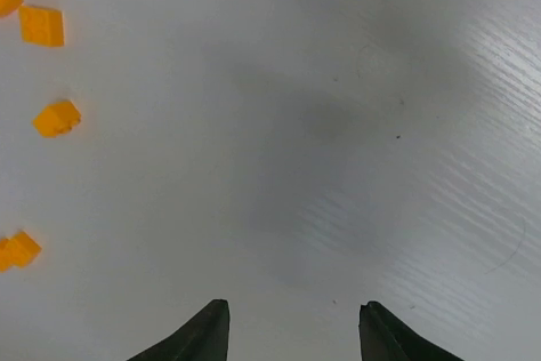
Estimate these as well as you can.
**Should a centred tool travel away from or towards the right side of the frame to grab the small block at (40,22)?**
away from

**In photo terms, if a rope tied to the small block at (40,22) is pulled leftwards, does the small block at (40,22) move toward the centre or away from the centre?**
away from the centre

